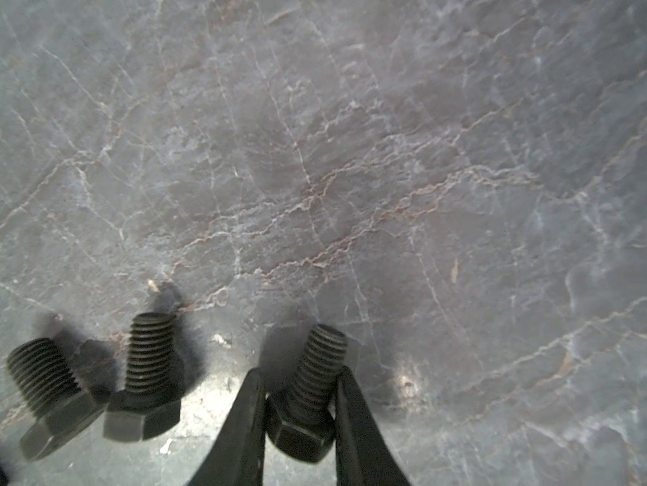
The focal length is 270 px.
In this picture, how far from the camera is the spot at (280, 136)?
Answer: Approx. 0.089 meters.
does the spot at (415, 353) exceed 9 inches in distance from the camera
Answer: No.
